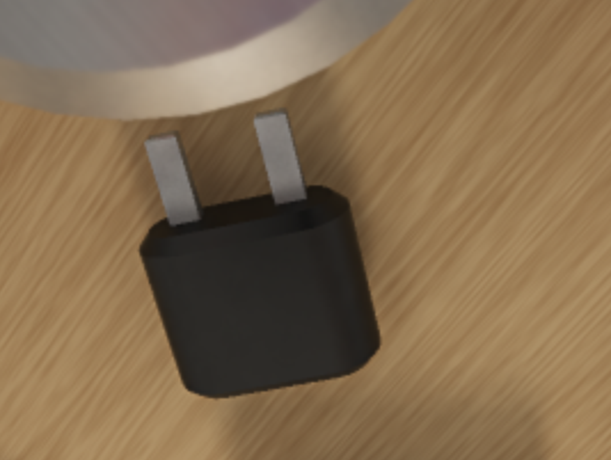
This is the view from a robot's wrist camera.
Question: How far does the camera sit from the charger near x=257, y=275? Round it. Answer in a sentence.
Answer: The estimated depth of the charger near x=257, y=275 from the camera is 19 cm.

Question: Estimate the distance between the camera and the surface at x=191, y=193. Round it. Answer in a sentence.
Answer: From where the picture was taken, the surface at x=191, y=193 is about 19 cm away.

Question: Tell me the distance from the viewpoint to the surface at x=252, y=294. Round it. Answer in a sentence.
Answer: Measured from the camera, the surface at x=252, y=294 is 19 cm away.

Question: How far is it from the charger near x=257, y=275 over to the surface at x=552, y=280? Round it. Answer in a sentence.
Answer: Between the charger near x=257, y=275 and the surface at x=552, y=280, the distance is 7 cm.

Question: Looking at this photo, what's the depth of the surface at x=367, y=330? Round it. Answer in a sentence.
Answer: The distance from the camera to the surface at x=367, y=330 is 20 cm.

